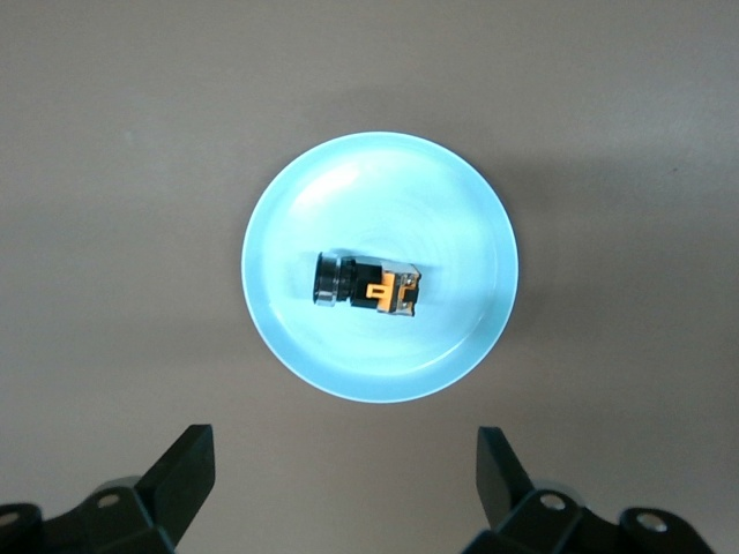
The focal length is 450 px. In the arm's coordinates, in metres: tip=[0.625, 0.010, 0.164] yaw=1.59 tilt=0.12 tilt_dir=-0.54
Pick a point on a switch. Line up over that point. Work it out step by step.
Switch: pixel (366, 286)
Where the gripper would land: (373, 325)
Offset right in the image ≈ -0.001 m
Offset up in the image ≈ 0.036 m
Image right, in the arm's axes = (cos(yaw), sin(yaw)) = (cos(1.59), sin(1.59)) = (-0.019, 1.000)
Image up, in the arm's axes = (-sin(yaw), cos(yaw)) = (-1.000, -0.019)
Move = offset right × image right + offset up × image up = -0.001 × (-0.019, 1.000) + 0.036 × (-1.000, -0.019) = (-0.036, -0.002) m
Target = tip + move = (0.625, 0.010) + (-0.036, -0.002) = (0.589, 0.008) m
Length of the move = √((-0.036)² + (-0.002)²) = 0.036 m
Lined up before moving (within 0.02 m)? 0.036 ≥ 0.02, so no
